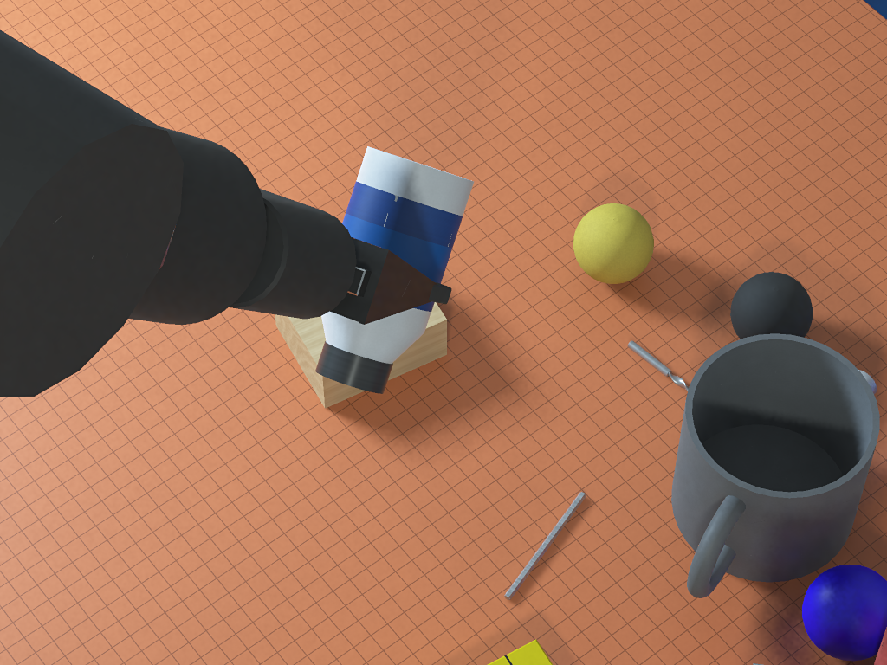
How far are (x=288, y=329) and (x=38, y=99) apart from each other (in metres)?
0.48

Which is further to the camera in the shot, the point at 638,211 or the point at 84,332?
the point at 638,211

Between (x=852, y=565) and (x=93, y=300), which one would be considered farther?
(x=852, y=565)

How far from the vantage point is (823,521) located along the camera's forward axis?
1038 mm

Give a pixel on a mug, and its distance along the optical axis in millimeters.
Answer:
[773,442], 1114 millimeters

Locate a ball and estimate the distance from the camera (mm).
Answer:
[613,243], 1140 mm

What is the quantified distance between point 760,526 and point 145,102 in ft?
1.36

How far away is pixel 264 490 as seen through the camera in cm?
110.4

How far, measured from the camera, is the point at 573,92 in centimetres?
124.1

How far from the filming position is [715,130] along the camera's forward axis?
1.23 metres

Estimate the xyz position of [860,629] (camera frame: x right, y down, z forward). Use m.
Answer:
(0.182, 0.130, 1.023)

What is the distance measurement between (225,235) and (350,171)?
435 mm

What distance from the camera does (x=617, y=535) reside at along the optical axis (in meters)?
1.09

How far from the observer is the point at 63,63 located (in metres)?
1.25

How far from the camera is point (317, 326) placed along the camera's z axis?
1.12 m

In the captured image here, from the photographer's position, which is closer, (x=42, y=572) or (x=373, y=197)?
(x=373, y=197)

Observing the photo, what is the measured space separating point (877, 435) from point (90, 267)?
45.8cm

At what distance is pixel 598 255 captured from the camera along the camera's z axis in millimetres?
1143

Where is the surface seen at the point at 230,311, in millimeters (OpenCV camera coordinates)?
(-105, -11, 1162)
